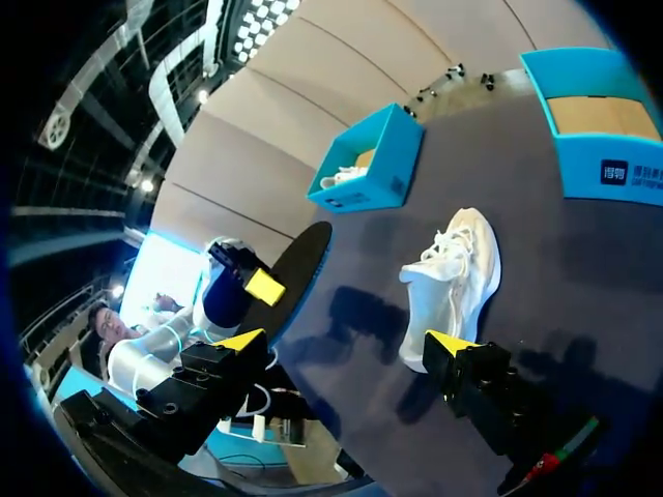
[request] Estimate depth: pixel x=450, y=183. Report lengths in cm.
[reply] I'd estimate 45.2 cm.
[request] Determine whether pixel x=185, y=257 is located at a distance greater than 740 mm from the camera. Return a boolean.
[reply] True
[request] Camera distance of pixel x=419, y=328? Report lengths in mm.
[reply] Maybe 313 mm.
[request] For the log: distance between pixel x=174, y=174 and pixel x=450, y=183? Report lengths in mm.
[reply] It's about 2046 mm.
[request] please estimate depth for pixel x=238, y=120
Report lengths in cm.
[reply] Roughly 144.1 cm.
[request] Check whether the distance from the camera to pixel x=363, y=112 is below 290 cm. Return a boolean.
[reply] True
